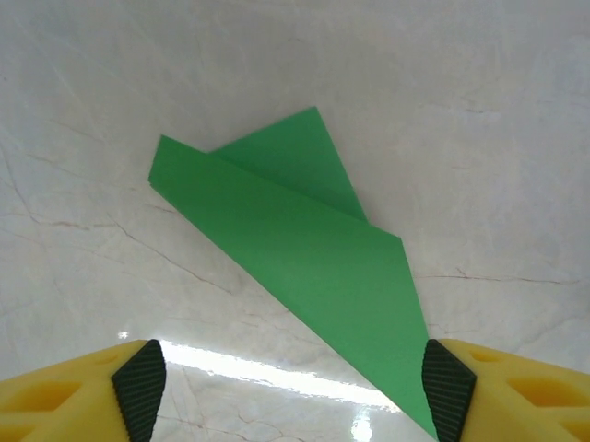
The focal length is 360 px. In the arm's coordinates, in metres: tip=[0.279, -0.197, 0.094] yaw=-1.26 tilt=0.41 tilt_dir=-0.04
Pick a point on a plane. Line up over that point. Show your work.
Plane: pixel (304, 257)
Going straight down, the gripper lands at: (268, 290)
Error right in the image ~ 0.015 m
Error up in the image ~ 0.015 m
Image right, in the arm's axes = (cos(yaw), sin(yaw)) = (cos(-1.26), sin(-1.26)) = (0.306, -0.952)
Image up, in the arm's axes = (-sin(yaw), cos(yaw)) = (0.952, 0.306)
Move = error right * image right + error up * image up = 0.015 * (0.306, -0.952) + 0.015 * (0.952, 0.306) = (0.019, -0.010) m
Target = tip + move = (0.279, -0.197) + (0.019, -0.010) = (0.298, -0.207) m
Distance to move = sqrt(0.019**2 + (-0.010)**2) = 0.021 m
Already lined up (within 0.02 m)? 0.021 >= 0.02, so no
